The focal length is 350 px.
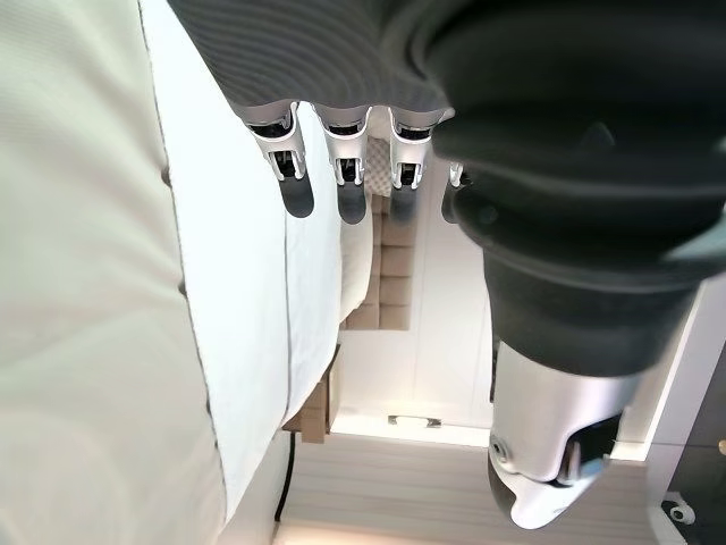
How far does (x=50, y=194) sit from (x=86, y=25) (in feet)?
0.56

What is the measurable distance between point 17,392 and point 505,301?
16.90 inches

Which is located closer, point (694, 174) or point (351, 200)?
point (694, 174)

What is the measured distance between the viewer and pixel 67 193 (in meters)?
0.33

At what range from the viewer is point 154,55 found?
432 millimetres

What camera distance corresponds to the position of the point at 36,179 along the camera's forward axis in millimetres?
305

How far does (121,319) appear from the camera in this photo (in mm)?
415

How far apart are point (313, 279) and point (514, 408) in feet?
3.39

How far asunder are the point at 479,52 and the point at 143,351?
1.706ft

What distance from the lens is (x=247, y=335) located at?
2.433ft

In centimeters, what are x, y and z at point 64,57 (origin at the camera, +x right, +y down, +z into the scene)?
(-27.9, -21.3, 31.7)

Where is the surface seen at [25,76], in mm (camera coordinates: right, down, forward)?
(-286, -177, 286)

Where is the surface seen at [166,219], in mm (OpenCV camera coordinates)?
(-273, -96, 470)

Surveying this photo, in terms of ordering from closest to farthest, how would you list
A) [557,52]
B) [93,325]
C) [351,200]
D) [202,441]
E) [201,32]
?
[557,52] → [201,32] → [351,200] → [93,325] → [202,441]

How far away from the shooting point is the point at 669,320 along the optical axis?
0.186ft

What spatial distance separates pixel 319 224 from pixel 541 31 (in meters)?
1.09

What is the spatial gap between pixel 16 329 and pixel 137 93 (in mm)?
283

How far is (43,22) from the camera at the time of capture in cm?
29.4

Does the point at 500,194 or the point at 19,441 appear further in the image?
the point at 19,441

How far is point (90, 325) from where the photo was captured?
0.37 meters

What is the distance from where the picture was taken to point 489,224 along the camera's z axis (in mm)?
62

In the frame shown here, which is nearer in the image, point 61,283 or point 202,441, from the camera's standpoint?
point 61,283

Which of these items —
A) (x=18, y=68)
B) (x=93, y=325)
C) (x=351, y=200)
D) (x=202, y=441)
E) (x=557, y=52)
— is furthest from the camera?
(x=202, y=441)
